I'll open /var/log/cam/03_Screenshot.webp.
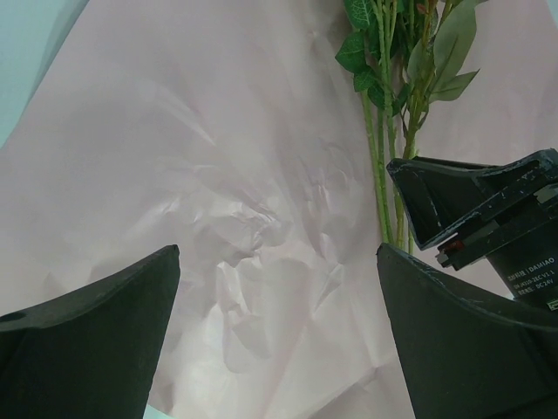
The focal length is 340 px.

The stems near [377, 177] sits 0.200 metres from the gripper's fingertips.
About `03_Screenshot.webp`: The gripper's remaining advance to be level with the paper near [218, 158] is 0.112 metres.
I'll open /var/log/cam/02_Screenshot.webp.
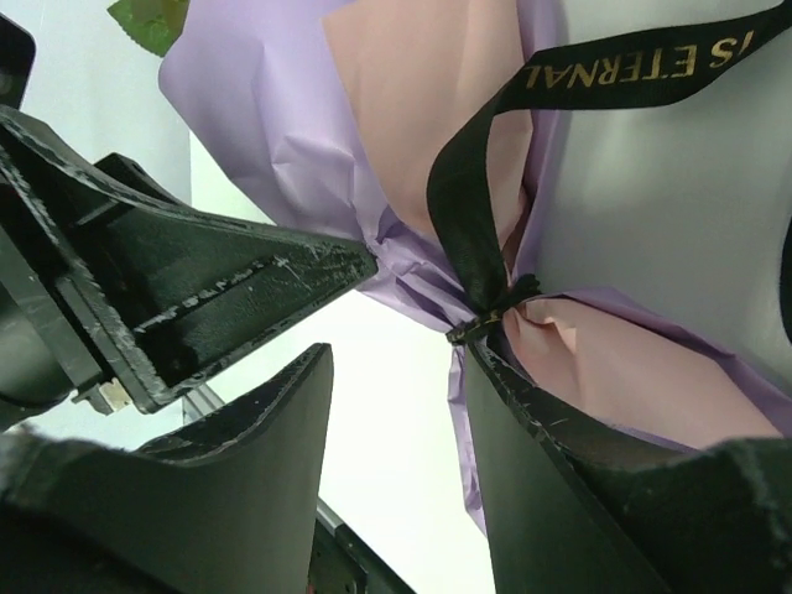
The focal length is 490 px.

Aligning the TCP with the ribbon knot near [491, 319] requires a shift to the right.
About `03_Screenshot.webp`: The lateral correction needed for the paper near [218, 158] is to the left.
